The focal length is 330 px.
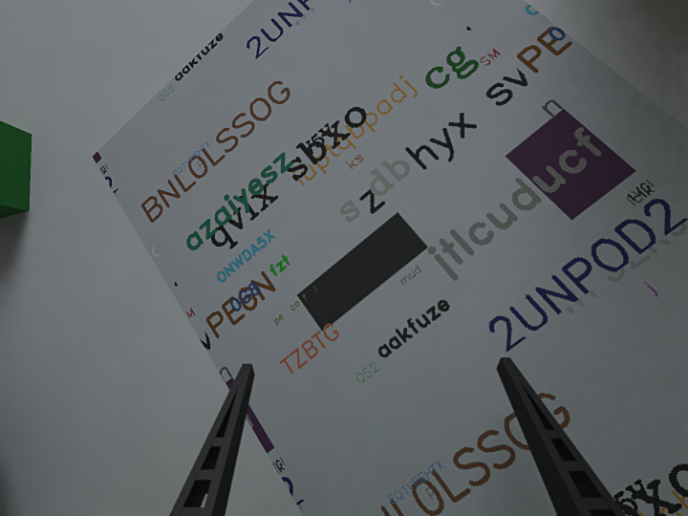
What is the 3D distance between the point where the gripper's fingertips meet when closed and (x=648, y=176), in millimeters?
123

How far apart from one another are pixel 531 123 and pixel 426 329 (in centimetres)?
9.5

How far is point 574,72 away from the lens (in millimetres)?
135

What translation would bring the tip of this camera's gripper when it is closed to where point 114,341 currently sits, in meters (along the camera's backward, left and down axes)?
(-0.061, 0.130, 0.007)

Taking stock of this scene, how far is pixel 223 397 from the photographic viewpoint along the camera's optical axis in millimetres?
154

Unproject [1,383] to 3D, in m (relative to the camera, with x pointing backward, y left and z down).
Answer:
(-0.188, 0.193, 0.071)

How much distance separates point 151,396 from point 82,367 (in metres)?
0.05

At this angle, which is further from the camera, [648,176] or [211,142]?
[211,142]

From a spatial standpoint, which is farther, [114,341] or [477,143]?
[114,341]

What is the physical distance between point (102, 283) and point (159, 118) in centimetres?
9.5

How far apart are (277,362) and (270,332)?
14 mm

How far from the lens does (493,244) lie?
13.4cm

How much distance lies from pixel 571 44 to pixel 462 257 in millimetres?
98

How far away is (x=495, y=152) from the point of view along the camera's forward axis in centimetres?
13.9

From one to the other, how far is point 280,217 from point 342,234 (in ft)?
0.10

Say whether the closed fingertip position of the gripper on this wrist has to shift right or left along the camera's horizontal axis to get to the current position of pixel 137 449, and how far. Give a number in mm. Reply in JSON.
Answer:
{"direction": "left", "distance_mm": 111}

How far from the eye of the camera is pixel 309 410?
0.14 meters

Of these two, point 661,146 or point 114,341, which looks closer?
point 661,146

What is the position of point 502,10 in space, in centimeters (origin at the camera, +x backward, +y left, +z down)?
(-14.6, -6.9, -10.8)

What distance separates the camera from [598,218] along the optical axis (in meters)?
0.13

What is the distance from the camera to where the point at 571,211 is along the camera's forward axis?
0.13 meters

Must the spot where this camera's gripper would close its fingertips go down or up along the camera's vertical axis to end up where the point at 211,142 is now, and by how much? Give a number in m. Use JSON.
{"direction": "up", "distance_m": 0.096}

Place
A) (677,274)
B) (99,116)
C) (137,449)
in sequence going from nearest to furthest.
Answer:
(677,274), (137,449), (99,116)

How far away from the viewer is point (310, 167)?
15.8 centimetres

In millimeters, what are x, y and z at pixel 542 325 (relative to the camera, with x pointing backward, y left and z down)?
(-126, -75, 26)

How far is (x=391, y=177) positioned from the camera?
0.486 feet

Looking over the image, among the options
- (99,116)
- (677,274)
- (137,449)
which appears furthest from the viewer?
(99,116)
